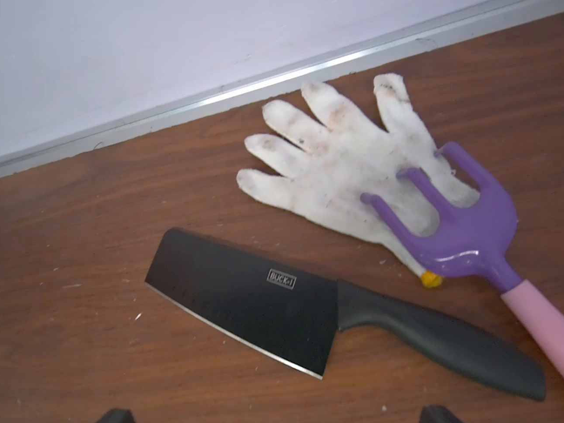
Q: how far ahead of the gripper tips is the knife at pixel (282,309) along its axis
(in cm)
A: 12.5 centimeters
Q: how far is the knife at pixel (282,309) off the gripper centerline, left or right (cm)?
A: Right by 1.4 centimeters
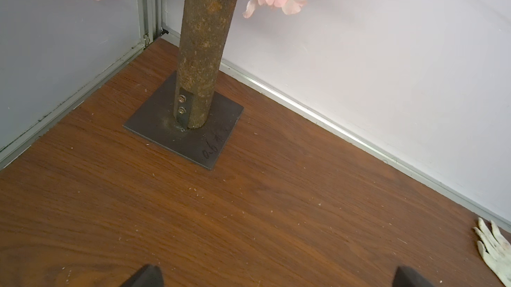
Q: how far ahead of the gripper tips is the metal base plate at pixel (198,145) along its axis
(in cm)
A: 26.7 centimeters
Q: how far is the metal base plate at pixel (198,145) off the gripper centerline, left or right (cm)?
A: Left by 12.6 centimeters
